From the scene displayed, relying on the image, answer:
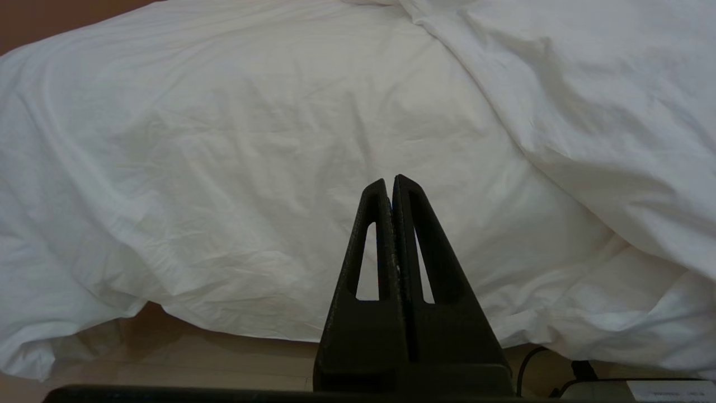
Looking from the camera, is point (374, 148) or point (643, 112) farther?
point (374, 148)

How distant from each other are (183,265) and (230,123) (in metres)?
0.210

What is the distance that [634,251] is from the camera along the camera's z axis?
39.1 cm

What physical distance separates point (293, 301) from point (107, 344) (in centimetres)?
58.9

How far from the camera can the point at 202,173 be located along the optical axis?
1.558 ft

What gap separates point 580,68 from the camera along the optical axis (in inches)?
14.66

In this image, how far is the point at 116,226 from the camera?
1.608 ft

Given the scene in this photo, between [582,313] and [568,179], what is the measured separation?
144 mm

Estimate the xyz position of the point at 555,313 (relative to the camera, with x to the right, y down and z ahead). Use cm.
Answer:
(23.3, 12.6, 42.6)

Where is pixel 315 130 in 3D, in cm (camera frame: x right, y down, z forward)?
(-5.2, -9.5, 45.1)

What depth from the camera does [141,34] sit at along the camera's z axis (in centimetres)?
61.8

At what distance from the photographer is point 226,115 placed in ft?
1.529

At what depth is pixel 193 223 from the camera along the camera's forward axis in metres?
0.489

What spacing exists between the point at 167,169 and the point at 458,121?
1.244 ft

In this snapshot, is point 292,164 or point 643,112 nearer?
point 643,112

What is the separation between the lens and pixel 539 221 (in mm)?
422

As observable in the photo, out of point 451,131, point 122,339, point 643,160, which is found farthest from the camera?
point 122,339

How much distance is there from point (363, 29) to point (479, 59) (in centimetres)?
18.6

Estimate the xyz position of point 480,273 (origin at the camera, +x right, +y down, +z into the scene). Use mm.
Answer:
(157, 86, 465)

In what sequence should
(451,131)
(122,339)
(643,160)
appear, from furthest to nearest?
1. (122,339)
2. (451,131)
3. (643,160)

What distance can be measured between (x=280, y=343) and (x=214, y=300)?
0.329 metres

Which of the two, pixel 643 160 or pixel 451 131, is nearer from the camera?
pixel 643 160

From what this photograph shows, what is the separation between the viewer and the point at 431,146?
0.435 m
